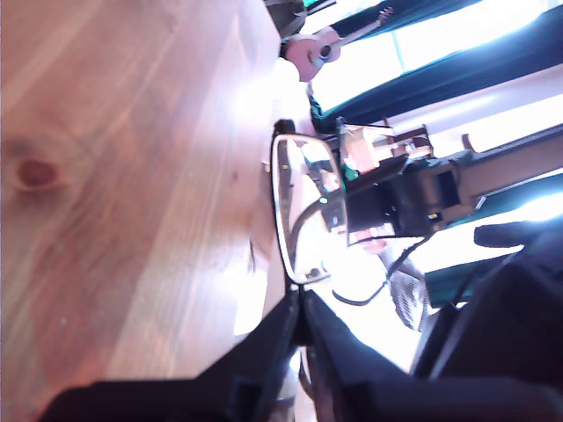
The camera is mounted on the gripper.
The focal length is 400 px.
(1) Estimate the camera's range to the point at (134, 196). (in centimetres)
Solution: Somewhere near 20.3 centimetres.
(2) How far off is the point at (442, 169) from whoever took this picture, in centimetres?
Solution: It's 42.5 centimetres away.
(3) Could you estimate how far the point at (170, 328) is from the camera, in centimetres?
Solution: 20.4 centimetres.
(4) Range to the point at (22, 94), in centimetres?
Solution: The point at (22, 94) sits about 15.9 centimetres away.
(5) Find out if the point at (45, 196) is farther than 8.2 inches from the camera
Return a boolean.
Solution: false
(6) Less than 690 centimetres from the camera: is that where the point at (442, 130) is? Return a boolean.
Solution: true
